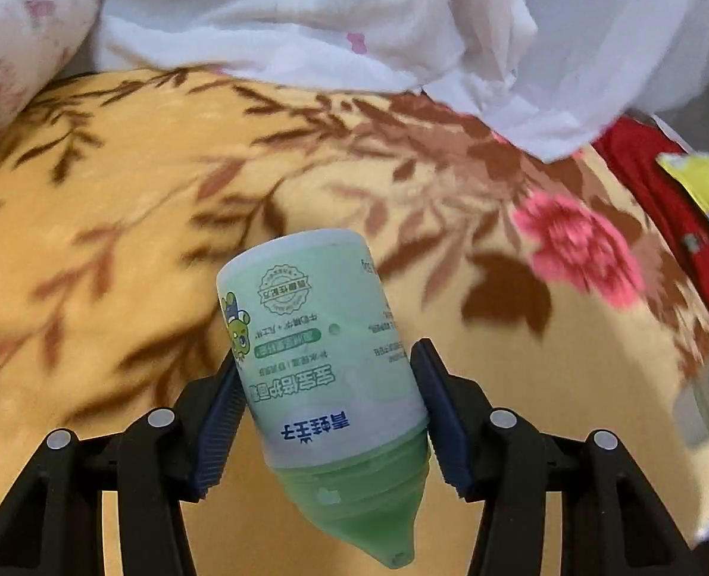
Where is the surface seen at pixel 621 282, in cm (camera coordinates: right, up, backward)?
(30.3, 0.0, -33.5)

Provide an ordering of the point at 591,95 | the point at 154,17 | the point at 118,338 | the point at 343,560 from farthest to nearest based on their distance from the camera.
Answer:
the point at 591,95
the point at 154,17
the point at 118,338
the point at 343,560

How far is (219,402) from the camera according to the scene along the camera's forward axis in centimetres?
8.4

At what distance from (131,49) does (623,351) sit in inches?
27.77

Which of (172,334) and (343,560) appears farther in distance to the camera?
(172,334)

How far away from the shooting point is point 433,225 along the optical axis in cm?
31.0

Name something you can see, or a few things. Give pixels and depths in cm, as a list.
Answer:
- yellow floral blanket (94,243): 21.5 cm
- pale green bottle (326,350): 8.4 cm

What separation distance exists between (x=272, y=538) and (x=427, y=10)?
1.720ft

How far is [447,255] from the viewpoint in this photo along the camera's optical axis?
29.5 centimetres

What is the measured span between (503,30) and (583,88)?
17.6cm

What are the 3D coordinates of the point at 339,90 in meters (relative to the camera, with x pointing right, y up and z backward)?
(-0.017, 0.259, -0.432)

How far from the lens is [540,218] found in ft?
1.19

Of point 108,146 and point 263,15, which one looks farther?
point 263,15

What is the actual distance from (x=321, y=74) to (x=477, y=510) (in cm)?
49.0

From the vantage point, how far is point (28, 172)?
0.743 feet

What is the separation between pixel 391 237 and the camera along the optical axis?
29.1cm

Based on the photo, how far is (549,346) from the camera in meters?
0.26

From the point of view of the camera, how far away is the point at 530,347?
26.0 centimetres
